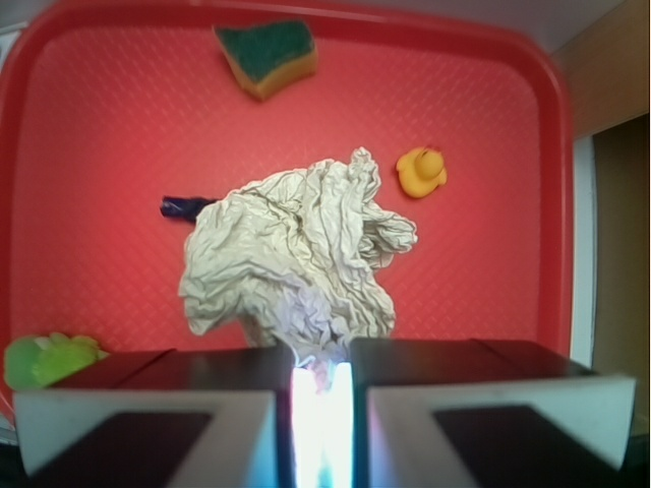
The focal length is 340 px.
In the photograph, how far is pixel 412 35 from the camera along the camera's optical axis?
9.15 inches

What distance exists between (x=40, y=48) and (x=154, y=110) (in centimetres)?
10.0

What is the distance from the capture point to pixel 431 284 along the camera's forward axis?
0.777 ft

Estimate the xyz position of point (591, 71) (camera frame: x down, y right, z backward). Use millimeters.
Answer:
(-126, 200, -214)

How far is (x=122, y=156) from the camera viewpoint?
0.221 metres

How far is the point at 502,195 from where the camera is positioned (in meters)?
0.245

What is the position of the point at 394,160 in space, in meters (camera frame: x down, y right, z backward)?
(-0.063, 0.060, -0.238)

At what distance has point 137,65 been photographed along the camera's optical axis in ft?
0.733

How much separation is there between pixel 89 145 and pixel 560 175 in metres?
0.337

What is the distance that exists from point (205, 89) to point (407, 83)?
0.474 feet

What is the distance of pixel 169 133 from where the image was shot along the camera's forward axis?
22.4cm

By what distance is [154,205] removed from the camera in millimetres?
222

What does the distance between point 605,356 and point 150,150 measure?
37.7 centimetres

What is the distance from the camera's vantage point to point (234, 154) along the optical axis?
228 mm

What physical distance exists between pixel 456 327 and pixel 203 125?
0.745 feet

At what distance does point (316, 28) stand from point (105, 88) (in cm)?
15.3

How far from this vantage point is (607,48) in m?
0.198

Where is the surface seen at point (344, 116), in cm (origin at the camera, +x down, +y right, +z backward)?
(-9.4, 2.5, -23.6)
